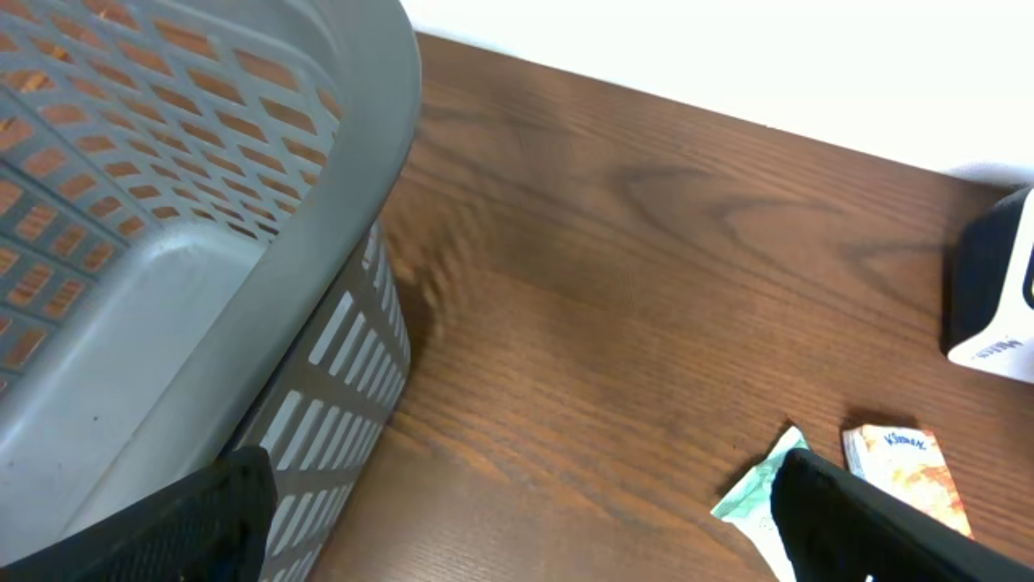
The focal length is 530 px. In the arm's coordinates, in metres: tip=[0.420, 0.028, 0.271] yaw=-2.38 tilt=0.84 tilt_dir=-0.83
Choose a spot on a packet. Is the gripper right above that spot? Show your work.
Packet: at (740, 510)
Spot straight below the gripper: (504, 496)
Offset right in the image ≈ 0.159 m
Offset up in the image ≈ -0.008 m
Image right, in the arm's axes = (cos(yaw), sin(yaw)) = (cos(-2.38), sin(-2.38)) = (-0.724, -0.690)
Image up, in the arm's axes = (-sin(yaw), cos(yaw)) = (0.690, -0.724)
Move = offset right × image right + offset up × image up = 0.159 × (-0.724, -0.690) + (-0.008) × (0.690, -0.724) = (-0.121, -0.104) m
Target = tip + move = (0.420, 0.028) + (-0.121, -0.104) = (0.299, -0.076) m
Distance to move = √((-0.121)² + (-0.104)²) = 0.160 m
Lined up (within 0.02 m)? 0.160 ≥ 0.02, so no
